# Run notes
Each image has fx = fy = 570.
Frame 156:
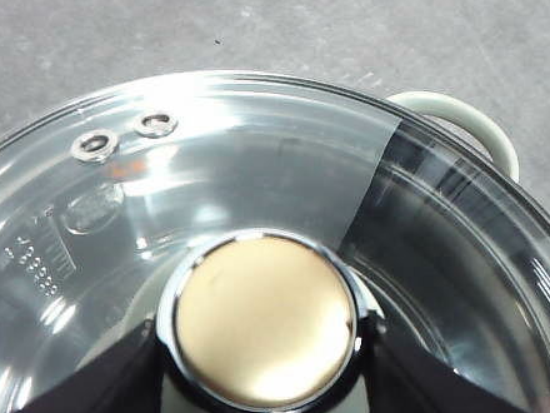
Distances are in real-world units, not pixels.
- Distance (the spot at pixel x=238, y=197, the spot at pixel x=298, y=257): 4.3 inches
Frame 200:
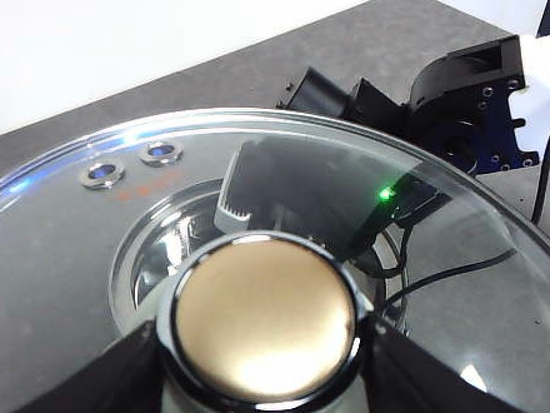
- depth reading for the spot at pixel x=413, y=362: 4.0 inches
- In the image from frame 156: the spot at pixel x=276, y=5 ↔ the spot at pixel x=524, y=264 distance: 13.0 inches
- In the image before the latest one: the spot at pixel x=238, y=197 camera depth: 9.0 inches
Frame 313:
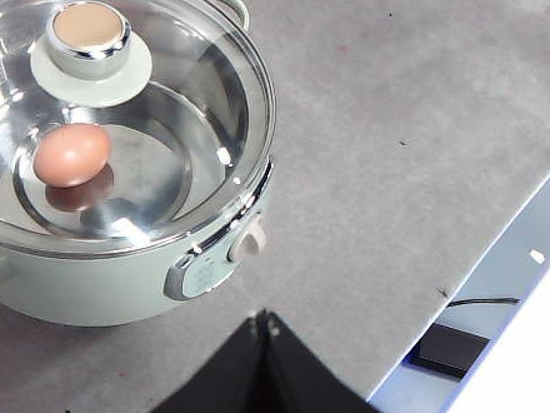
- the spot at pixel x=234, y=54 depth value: 17.0 inches
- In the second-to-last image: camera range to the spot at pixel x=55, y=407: 3.4 inches
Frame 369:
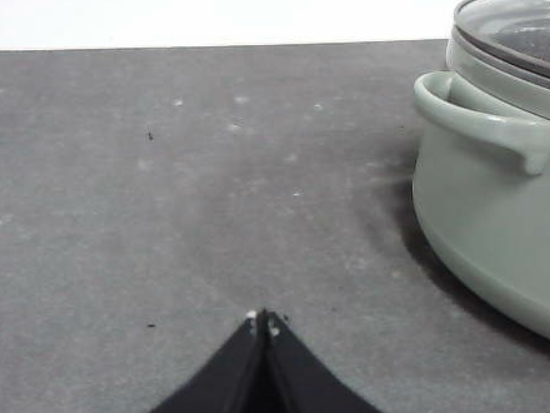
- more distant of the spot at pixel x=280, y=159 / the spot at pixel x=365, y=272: The spot at pixel x=280, y=159
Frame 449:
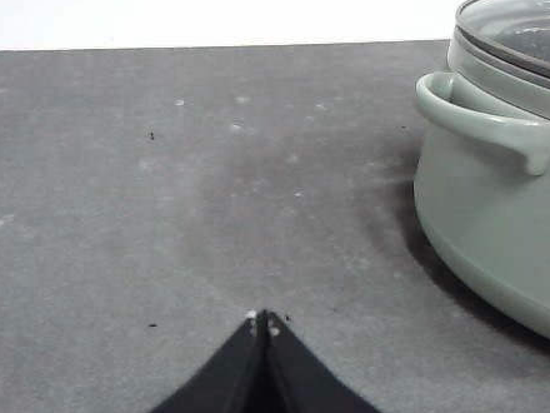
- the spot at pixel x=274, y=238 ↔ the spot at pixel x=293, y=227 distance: 0.8 inches
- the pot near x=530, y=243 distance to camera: 10.5 inches
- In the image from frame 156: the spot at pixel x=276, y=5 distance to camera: 18.3 inches
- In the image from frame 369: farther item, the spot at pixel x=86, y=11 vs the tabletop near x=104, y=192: The spot at pixel x=86, y=11
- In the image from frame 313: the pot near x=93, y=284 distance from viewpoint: 13.6 inches
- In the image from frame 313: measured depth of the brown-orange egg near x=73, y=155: 14.8 inches
